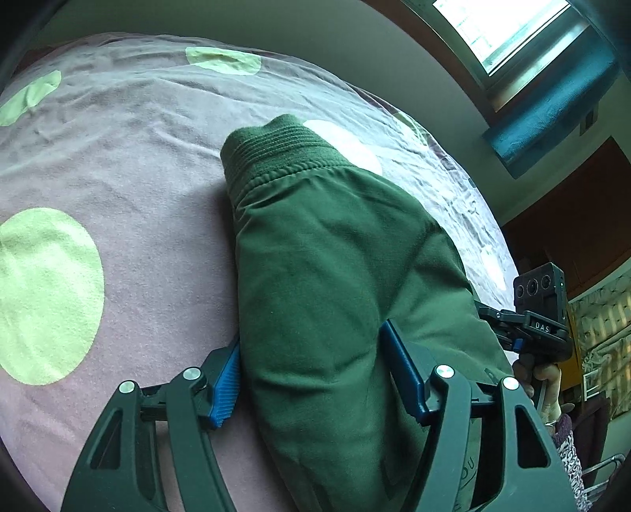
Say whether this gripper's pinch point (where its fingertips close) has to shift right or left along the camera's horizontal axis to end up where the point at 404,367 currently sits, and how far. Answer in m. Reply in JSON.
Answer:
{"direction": "right", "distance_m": 0.034}

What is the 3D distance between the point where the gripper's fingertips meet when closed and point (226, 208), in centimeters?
8.9

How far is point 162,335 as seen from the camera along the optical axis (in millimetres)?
91

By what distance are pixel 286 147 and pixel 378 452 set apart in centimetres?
14.2

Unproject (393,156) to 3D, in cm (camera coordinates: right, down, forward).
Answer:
(11.1, -15.5, 31.2)

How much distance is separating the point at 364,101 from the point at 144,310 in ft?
1.480

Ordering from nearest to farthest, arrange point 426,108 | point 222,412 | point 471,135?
point 222,412, point 426,108, point 471,135

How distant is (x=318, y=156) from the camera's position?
0.345 ft

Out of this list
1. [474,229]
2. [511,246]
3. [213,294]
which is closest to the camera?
[213,294]

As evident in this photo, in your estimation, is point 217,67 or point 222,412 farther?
point 217,67

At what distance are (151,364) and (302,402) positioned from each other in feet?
0.226

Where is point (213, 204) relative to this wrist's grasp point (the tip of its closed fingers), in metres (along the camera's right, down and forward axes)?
(-0.063, -0.071, 0.005)

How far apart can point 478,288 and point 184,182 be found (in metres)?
0.365

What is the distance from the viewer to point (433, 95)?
0.551 meters

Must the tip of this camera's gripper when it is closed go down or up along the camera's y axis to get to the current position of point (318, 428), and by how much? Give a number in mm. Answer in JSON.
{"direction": "down", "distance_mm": 23}

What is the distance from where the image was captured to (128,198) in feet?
0.341

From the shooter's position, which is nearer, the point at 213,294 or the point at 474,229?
the point at 213,294

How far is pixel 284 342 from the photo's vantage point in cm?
8.1

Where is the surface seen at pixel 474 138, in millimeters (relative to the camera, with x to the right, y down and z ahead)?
(669, -533, 758)

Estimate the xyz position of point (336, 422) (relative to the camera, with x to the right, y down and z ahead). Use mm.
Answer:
(7, 56, 73)

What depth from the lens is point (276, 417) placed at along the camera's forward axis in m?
0.075

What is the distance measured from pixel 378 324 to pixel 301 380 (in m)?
0.044

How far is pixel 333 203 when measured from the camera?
0.100m

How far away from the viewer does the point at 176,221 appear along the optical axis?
11.8 cm

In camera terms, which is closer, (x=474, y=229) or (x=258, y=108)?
(x=258, y=108)

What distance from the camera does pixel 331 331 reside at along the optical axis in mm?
85

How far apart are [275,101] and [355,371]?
0.263 meters
